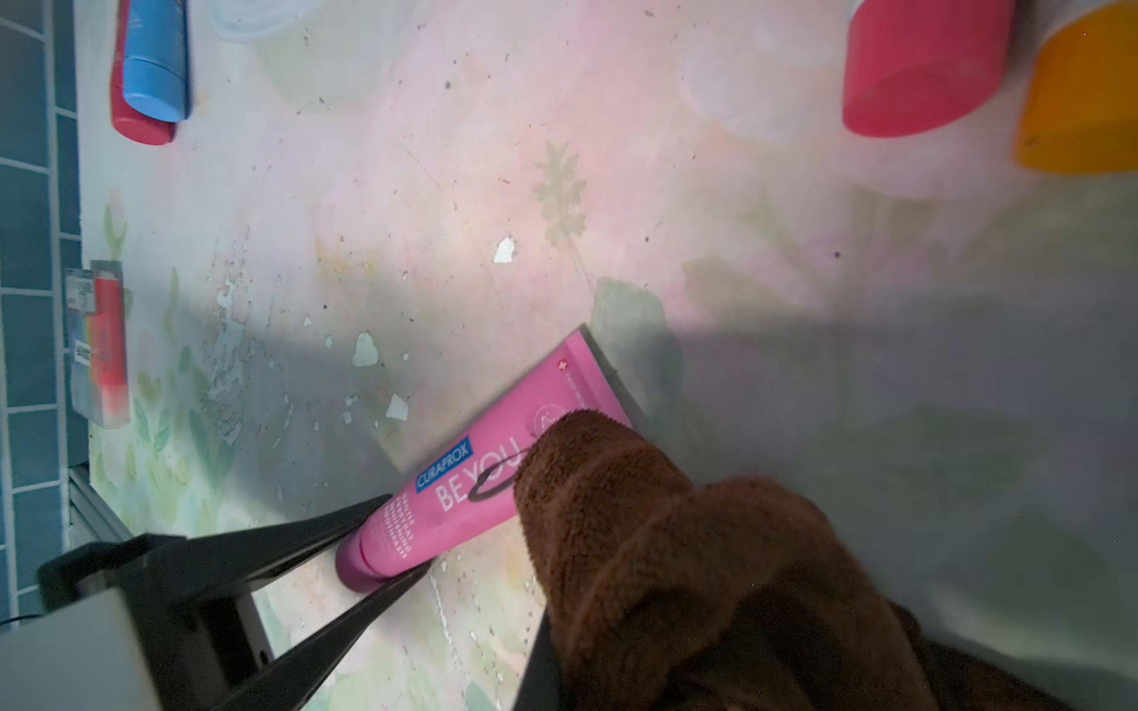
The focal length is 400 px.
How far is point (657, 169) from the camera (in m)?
0.136
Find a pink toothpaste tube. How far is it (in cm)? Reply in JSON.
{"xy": [456, 499], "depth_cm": 16.0}
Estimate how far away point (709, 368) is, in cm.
13.0
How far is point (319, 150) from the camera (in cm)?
22.1
